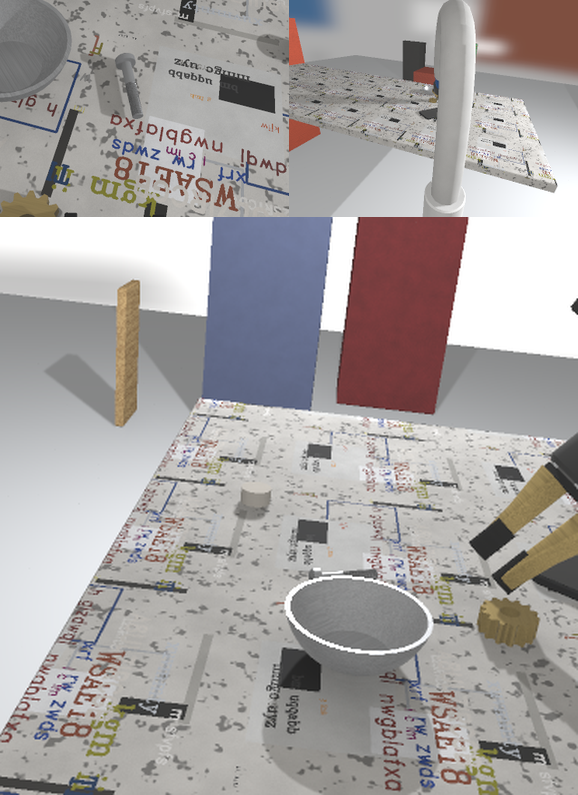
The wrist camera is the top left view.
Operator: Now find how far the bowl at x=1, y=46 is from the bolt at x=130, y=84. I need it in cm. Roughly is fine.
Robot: Approx. 10 centimeters
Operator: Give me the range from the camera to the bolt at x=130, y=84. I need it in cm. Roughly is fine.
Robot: Approx. 23 centimeters
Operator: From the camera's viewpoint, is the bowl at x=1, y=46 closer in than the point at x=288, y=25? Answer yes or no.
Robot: Yes
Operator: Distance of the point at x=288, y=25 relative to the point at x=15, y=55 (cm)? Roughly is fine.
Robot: Approx. 24 centimeters
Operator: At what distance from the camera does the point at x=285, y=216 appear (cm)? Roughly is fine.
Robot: Approx. 22 centimeters
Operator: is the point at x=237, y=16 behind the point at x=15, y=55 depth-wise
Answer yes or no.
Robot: Yes
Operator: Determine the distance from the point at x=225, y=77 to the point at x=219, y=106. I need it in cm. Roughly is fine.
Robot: Approx. 3 centimeters
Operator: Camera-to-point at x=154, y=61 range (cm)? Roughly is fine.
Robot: Approx. 26 centimeters
